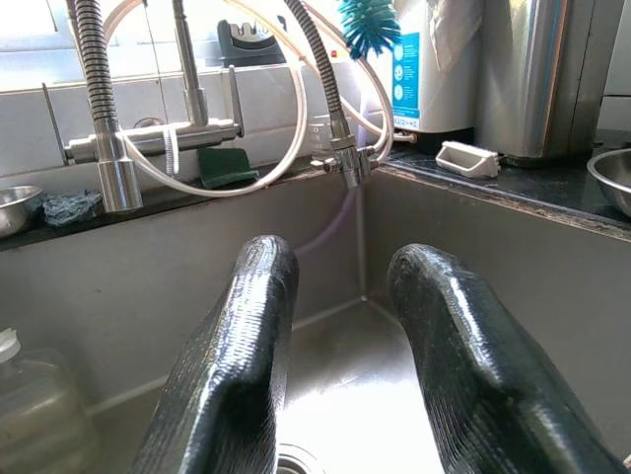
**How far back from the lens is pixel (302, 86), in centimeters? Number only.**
51.5

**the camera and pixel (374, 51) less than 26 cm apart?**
nope

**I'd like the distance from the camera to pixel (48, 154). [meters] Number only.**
0.409

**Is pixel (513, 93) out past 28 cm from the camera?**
yep

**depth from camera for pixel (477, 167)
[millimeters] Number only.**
417

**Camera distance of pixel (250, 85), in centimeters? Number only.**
50.5

